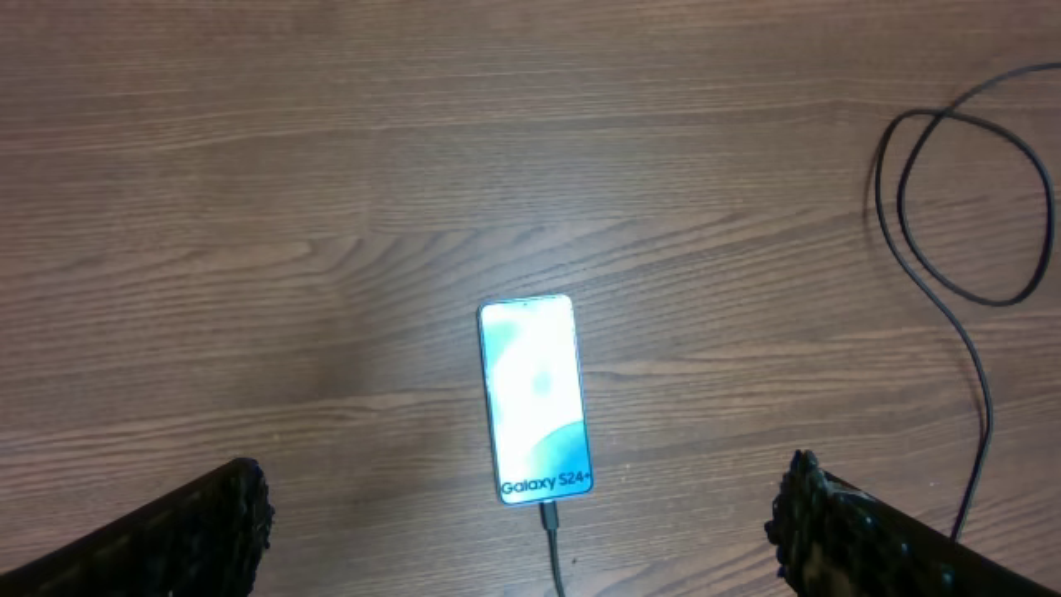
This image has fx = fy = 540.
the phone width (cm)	7.5
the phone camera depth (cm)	42.2
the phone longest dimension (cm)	15.8
